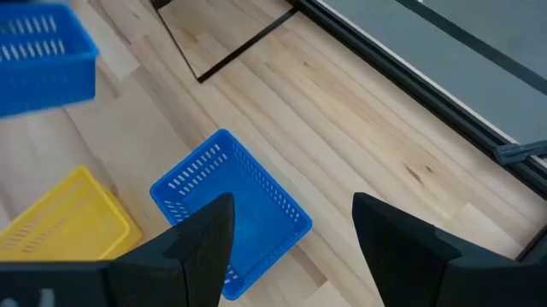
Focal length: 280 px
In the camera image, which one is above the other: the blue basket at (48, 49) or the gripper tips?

the blue basket at (48, 49)

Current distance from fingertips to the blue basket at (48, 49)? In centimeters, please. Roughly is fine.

36 cm

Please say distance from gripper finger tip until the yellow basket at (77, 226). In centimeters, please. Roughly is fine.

38 cm

